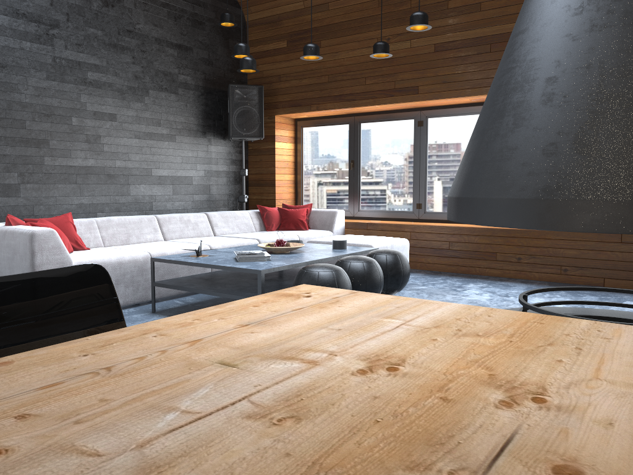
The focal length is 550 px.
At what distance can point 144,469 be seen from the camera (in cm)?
48

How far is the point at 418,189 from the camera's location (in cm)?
690

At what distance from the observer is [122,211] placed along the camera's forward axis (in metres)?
6.22

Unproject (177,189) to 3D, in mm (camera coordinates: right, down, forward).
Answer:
(-1742, -585, 6852)

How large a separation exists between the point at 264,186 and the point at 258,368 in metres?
7.10

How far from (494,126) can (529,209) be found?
1.16 ft

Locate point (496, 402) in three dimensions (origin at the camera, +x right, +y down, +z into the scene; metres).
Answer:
(0.21, 0.19, 0.63)

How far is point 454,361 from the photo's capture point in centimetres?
78

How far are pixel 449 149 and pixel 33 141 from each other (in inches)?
180

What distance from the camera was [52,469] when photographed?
0.48m

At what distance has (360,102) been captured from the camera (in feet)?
22.2

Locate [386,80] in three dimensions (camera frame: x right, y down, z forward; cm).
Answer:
(84, -187, 655)

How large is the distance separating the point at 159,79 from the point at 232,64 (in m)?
1.31

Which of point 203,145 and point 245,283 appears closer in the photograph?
point 245,283

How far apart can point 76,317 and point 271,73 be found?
6952 millimetres

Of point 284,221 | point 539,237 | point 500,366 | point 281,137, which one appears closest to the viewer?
point 500,366

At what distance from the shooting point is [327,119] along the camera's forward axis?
7.60m

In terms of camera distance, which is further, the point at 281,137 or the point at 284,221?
the point at 281,137

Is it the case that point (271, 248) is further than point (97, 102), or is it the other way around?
point (97, 102)

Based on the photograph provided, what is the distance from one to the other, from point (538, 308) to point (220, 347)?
4.52ft

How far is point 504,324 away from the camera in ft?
3.26

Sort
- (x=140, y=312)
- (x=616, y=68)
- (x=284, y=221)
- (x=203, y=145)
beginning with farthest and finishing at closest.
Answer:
(x=203, y=145)
(x=284, y=221)
(x=140, y=312)
(x=616, y=68)

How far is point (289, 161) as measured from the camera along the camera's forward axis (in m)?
7.88
